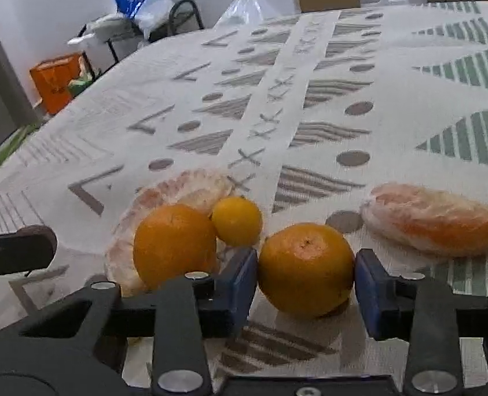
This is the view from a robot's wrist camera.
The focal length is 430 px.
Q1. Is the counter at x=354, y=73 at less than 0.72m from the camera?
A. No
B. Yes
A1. B. Yes

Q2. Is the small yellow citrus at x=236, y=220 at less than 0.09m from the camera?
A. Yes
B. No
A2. B. No

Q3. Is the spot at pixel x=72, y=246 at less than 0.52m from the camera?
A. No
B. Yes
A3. B. Yes

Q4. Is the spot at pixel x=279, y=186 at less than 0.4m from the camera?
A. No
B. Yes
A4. B. Yes

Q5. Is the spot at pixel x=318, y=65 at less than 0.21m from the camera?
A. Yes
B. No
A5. B. No

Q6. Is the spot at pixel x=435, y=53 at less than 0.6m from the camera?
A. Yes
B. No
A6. A. Yes

